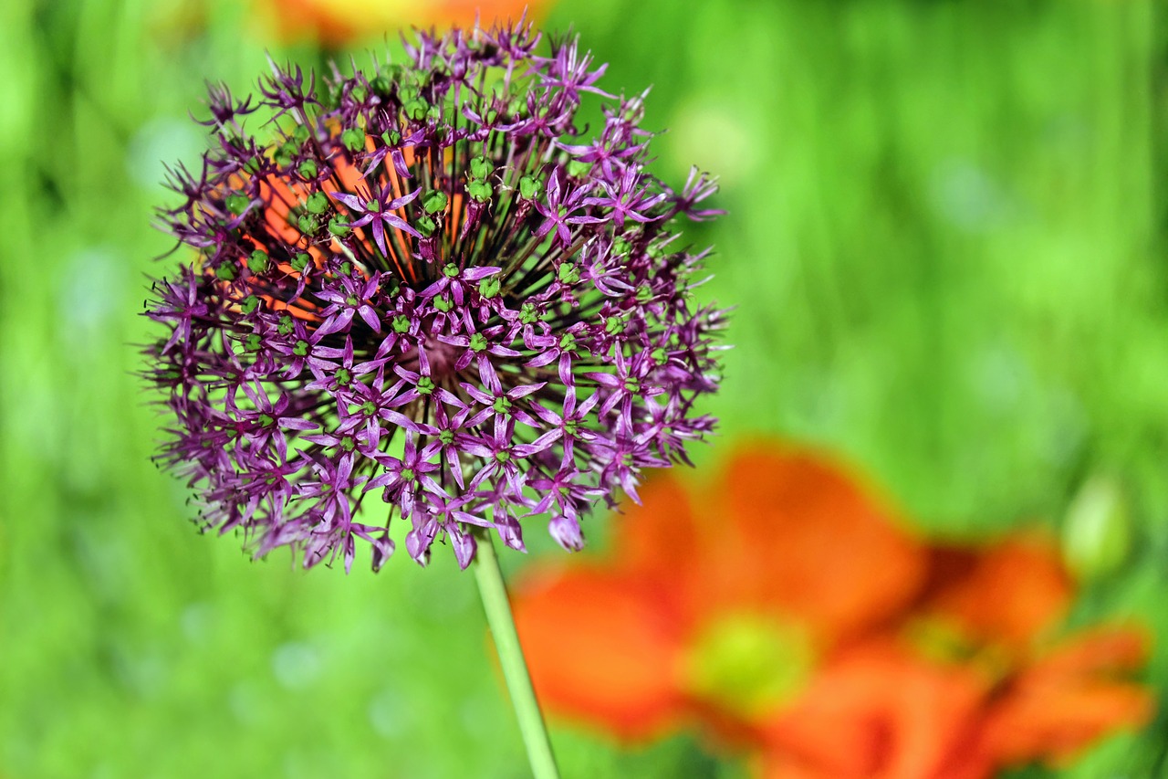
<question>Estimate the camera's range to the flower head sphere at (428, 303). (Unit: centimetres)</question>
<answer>The depth is 23.6 cm.</answer>
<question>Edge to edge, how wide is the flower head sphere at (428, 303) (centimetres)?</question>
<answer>Approximately 8.3 cm.</answer>
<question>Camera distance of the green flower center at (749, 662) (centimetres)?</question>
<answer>Roughly 36.1 cm from the viewpoint.</answer>
